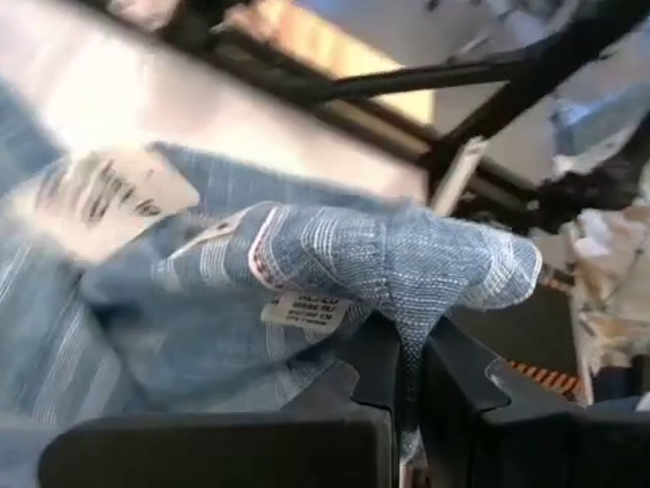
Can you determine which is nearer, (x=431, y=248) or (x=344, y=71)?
(x=431, y=248)

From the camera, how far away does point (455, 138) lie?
24.82 inches

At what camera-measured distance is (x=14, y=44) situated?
1.530 feet

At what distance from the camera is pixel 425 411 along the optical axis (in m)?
0.08

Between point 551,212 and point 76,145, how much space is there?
0.73m

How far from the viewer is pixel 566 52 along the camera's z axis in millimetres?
448

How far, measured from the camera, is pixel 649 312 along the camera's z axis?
2.21m

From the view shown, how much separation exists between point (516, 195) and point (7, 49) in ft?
2.38

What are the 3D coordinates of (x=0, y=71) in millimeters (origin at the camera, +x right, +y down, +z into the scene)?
(-311, -166, 450)

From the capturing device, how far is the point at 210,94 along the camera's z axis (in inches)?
21.87

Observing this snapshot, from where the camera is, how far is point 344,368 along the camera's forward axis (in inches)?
2.78

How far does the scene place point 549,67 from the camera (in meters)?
0.47

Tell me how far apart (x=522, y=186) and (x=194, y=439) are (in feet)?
2.68

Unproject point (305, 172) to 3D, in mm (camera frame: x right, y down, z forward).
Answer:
(-24, -93, 578)

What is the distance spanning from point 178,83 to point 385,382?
1.805ft

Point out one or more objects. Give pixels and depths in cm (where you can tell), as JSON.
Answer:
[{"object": "striped garment", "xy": [394, 277], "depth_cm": 8.7}, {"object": "white tags", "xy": [104, 197]}]

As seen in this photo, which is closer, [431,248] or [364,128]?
[431,248]

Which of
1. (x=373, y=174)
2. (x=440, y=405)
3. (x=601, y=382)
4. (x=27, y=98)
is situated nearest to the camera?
(x=440, y=405)
